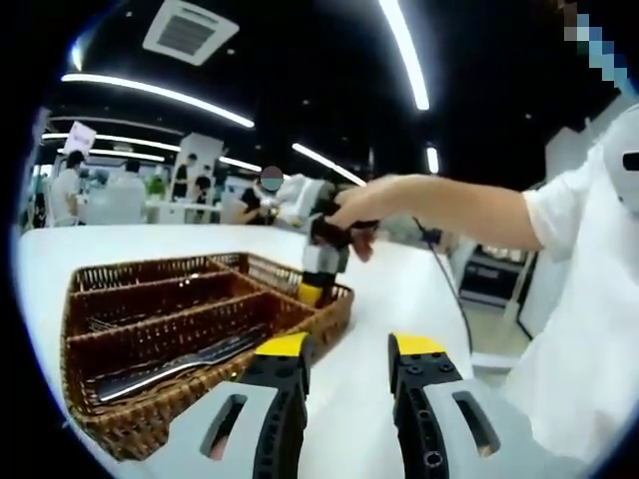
Input: Camera-to-point (369, 69) range (cm)? A rough figure will do. Don't use digits.
Output: one hundred eighty-six centimetres
Input: I want to know how far point (200, 180) is from the camera. Use cm. A rough figure will do. Don't use digits.
Output: three hundred sixteen centimetres
Input: Give the 3D distance separating the smooth white table seen at (399, 289) and point (312, 298). Use cm. A rough figure will do. Don't use digits.
Output: thirty-three centimetres
Input: Point (374, 381) from point (369, 69), distance (cm)? A rough figure will do. Don't use digits.
Output: two hundred eighty-four centimetres
Input: does the camera sit more than 100 centimetres from the smooth white table seen at (399, 289)
True or false?
Output: false
Input: Point (312, 298) — depth (cm)? A rough figure will do. Don't use digits.
Output: twenty-seven centimetres
Input: Taking point (374, 381) as the reference, how far behind it is point (192, 219) in depth (cm)? A rough figure will do. Don't use digits.
Output: two hundred forty-three centimetres
